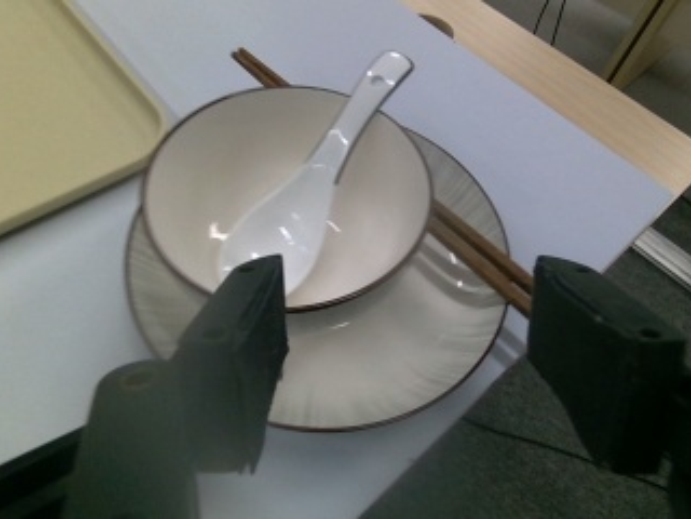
- Quick one: the spoon @ (314, 195) or the spot at pixel (197, 98), which is farther out from the camera?
- The spot at pixel (197, 98).
- Compute the depth of the plate @ (385, 357) in camera coordinates. [metres]
- About 0.206 metres.
- Would the spot at pixel (495, 234) be farther from the viewpoint than the spot at pixel (378, 284)?
- Yes.
- Is it the spot at pixel (158, 483) or the spot at pixel (476, 314) that's farther from the camera?
- The spot at pixel (476, 314).
- Depth to the spot at pixel (281, 204), please. [metres]
- About 0.213 metres.
- Determine whether the spot at pixel (391, 344) is located at a distance greater than 0.1 metres from the camera.
- Yes.
- I'm wondering how far the spoon @ (314, 195) is from the plate @ (385, 357). [metres]
- About 0.078 metres.
- Using depth, how far is the spot at pixel (281, 204) from the spot at pixel (495, 234) in metres?
- About 0.109 metres.
